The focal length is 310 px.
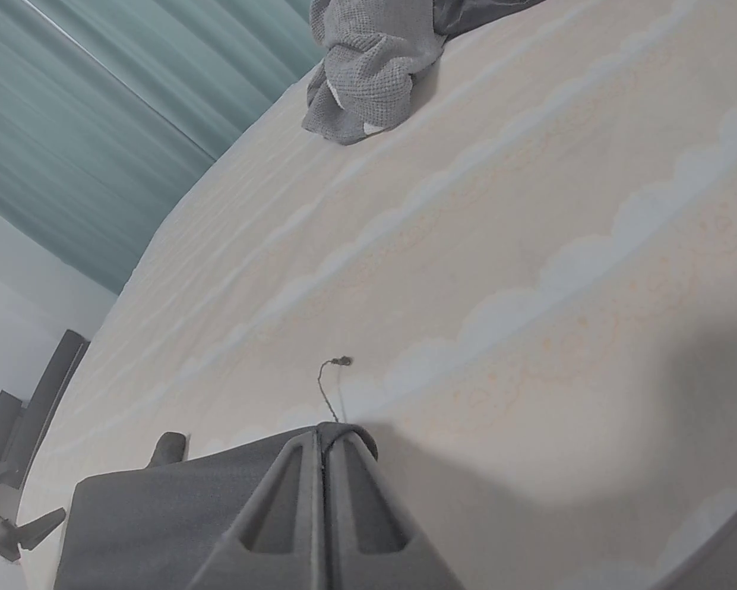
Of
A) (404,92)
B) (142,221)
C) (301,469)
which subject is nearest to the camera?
(301,469)

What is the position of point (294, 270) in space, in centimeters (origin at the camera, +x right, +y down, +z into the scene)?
(-4.4, -1.4, 17.9)

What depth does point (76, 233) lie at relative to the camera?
4.923ft

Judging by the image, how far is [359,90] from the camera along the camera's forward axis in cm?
18.6

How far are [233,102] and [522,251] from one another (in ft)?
5.038

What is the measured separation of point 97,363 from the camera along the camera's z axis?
0.486 metres

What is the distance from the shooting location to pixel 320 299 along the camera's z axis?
149mm

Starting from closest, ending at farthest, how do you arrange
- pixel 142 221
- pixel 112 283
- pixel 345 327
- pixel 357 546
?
pixel 357 546, pixel 345 327, pixel 142 221, pixel 112 283

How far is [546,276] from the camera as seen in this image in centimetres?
8.8

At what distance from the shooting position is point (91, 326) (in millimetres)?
1766

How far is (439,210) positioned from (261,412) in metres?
0.119

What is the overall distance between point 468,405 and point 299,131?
0.410 m

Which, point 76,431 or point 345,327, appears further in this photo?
point 76,431

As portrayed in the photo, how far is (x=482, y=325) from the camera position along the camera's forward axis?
93mm

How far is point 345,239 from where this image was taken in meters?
0.164

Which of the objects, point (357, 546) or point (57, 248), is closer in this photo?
point (357, 546)

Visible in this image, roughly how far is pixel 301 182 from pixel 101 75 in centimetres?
164.0

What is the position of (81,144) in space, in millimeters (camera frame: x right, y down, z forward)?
(-1533, -817, 1104)

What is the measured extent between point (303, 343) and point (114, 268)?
8.122 ft

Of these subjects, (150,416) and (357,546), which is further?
(150,416)

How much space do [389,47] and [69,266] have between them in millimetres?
2784

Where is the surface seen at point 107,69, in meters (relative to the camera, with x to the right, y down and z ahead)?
(-1.186, -1.061, 0.894)

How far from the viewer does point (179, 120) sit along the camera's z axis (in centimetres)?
117.8
